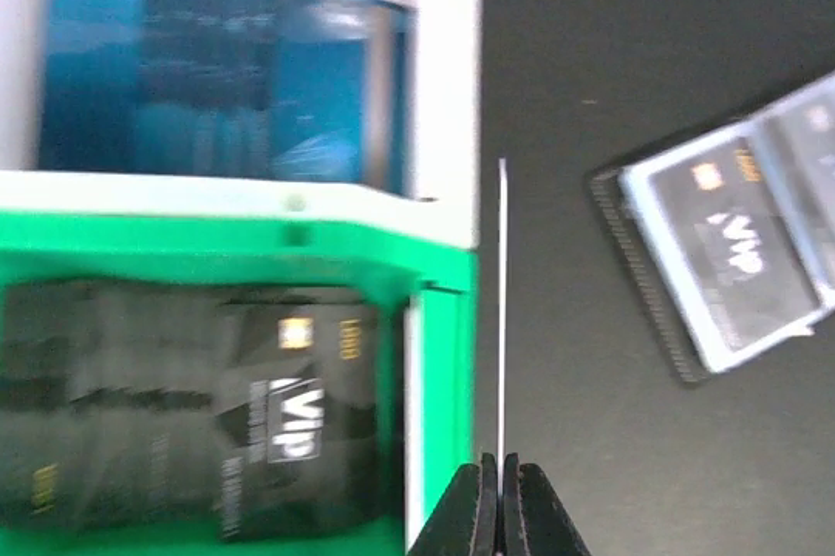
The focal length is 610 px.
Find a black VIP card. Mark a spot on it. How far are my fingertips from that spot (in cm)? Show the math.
Where the fingertips would meet: at (499, 493), depth ≈ 9.6 cm
Black VIP card: at (727, 224), depth ≈ 26.4 cm
Ahead = object depth - fingertip depth = 26.4 - 9.6 = 16.8 cm
Right of the fingertips ≈ 10.0 cm
Down from the fingertips ≈ -5.9 cm
Distance = sqrt(ahead^2 + right^2 + down^2) = sqrt(16.8^2 + 10.0^2 + (-5.9)^2) = 20.4 cm
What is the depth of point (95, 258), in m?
0.19
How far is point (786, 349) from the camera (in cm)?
27.5
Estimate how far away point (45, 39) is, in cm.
21.8
